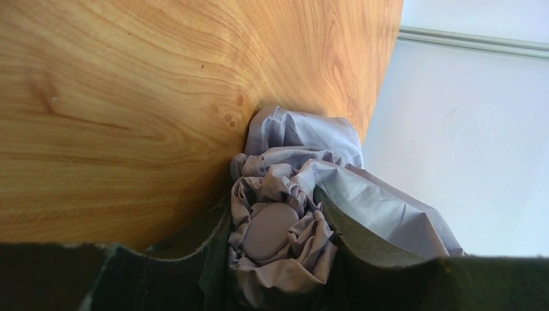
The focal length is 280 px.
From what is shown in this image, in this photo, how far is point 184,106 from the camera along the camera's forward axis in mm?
96

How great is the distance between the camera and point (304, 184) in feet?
0.396

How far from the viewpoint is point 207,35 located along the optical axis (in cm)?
9.6

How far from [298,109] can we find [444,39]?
779mm

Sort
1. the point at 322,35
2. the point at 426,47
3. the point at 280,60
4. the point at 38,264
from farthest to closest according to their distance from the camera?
the point at 426,47 → the point at 322,35 → the point at 280,60 → the point at 38,264

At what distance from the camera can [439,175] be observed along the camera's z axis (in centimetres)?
74.4

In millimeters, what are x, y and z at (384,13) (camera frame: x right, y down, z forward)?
(168, -232, 446)

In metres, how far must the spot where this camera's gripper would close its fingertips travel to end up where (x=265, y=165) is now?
0.028

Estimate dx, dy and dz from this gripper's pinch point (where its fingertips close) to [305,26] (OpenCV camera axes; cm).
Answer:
(1.7, -9.8, 2.2)

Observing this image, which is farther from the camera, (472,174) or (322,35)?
(472,174)

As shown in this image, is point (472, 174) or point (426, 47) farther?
point (426, 47)

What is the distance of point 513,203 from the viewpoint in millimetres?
684

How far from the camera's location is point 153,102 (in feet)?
0.273

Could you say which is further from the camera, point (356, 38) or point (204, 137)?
point (356, 38)

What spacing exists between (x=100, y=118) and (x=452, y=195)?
2.738ft

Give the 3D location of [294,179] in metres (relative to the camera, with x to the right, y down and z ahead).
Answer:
(0.006, 0.009, 0.118)

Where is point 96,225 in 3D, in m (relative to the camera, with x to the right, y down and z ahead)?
(-0.051, 0.019, 0.078)

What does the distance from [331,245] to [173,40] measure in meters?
0.078

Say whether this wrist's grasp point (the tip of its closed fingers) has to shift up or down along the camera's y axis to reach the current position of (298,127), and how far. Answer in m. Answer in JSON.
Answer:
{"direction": "up", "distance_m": 0.033}

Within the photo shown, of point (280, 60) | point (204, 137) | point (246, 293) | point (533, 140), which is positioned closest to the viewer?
point (246, 293)

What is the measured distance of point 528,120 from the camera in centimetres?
69.6

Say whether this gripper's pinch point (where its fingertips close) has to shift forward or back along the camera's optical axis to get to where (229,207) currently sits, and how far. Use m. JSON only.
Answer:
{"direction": "back", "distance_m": 0.039}

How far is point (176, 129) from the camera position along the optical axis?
96 mm

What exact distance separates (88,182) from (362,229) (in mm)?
81

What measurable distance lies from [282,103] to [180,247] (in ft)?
0.392

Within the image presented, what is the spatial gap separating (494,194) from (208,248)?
845 millimetres

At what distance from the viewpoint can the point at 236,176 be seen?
13.4 centimetres
